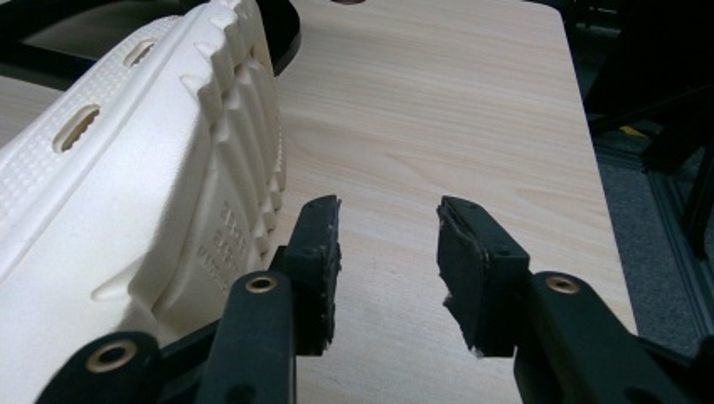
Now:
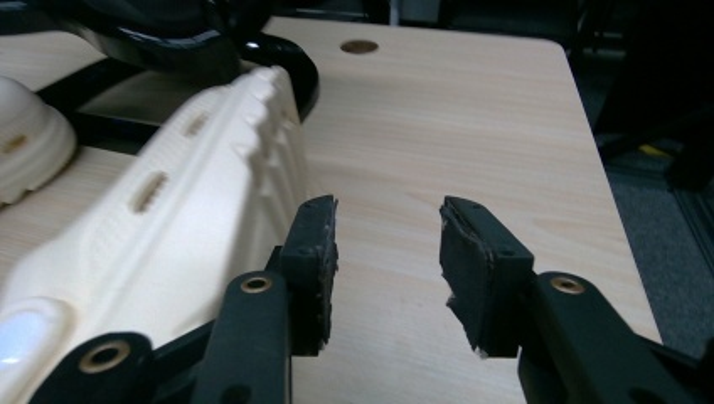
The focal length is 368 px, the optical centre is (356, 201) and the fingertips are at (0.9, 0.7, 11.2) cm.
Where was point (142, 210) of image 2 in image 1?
[68, 148]
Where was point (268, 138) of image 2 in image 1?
[228, 75]
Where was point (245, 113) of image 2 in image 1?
[198, 41]
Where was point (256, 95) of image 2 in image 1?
[214, 21]
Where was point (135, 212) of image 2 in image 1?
[59, 150]
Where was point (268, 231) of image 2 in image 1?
[224, 180]
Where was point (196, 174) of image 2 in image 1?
[135, 107]
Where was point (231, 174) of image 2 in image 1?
[178, 109]
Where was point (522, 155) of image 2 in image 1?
[511, 122]
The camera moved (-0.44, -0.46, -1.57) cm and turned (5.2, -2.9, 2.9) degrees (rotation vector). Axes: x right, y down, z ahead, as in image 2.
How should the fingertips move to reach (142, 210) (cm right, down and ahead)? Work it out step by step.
In image 1: (68, 148)
Lens distortion: small
With the camera's turn undone = (68, 148) rotated by (-5.2, 2.9, -2.9) degrees = (97, 197)
Parallax in x = 97 - 142 = -45 px
Pixels from centre = 97 - 356 = -259 px
Depth = (focal length * move right - pixels from centre * move ahead) / parallax = (368 * (-0.44) - (-259) * (-1.57)) / (-45) = (-161.92 - 406.63) / (-45) = -568.55 / (-45) = 12.6 cm
Right of the camera = (x - centre x) * depth / focal length = (142 - 356) * 12.6 / 368 = -7.3 cm
Down from the camera = (y - centre y) * depth / focal length = (210 - 201) * 12.6 / 368 = 0.3 cm
From the fingertips = (right, down, depth) - fingertips = (-7.3, 0.3, 12.6) - (0.9, 0.7, 11.2) = (-8.2, -0.4, 1.4) cm
If I closed now, would that point be between the fingertips? no
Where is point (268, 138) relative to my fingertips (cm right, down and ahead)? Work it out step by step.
In image 1: (228, 75)
Lens distortion: small
With the camera's turn undone = (228, 75) rotated by (-5.2, 2.9, -2.9) degrees = (246, 119)
Parallax in x = 246 - 268 = -22 px
Pixels from centre = 246 - 356 = -110 px
Depth = (focal length * move right - pixels from centre * move ahead) / parallax = (368 * (-0.44) - (-110) * (-1.57)) / (-22) = (-161.92 - 172.7) / (-22) = -334.62 / (-22) = 15.2 cm
Right of the camera = (x - centre x) * depth / focal length = (268 - 356) * 15.2 / 368 = -3.6 cm
Down from the camera = (y - centre y) * depth / focal length = (138 - 201) * 15.2 / 368 = -2.6 cm
From the fingertips = (right, down, depth) - fingertips = (-3.6, -2.6, 15.2) - (0.9, 0.7, 11.2) = (-4.5, -3.3, 4.0) cm
If I closed now, would that point be between the fingertips? no
